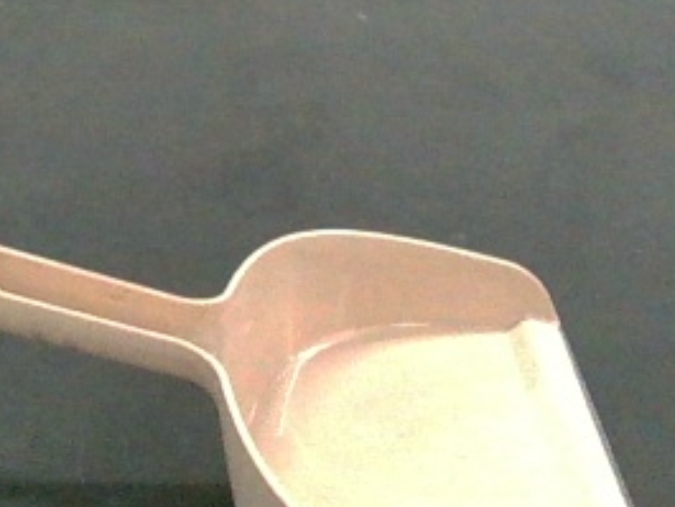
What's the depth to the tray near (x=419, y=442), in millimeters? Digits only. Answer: 419
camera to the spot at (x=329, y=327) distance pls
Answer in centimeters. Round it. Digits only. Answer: 47
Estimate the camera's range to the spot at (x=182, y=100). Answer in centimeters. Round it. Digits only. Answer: 77
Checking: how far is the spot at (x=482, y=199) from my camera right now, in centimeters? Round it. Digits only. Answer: 64
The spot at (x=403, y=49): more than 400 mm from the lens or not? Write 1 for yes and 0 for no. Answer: 1
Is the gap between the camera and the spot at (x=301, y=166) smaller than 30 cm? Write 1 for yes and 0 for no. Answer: 0
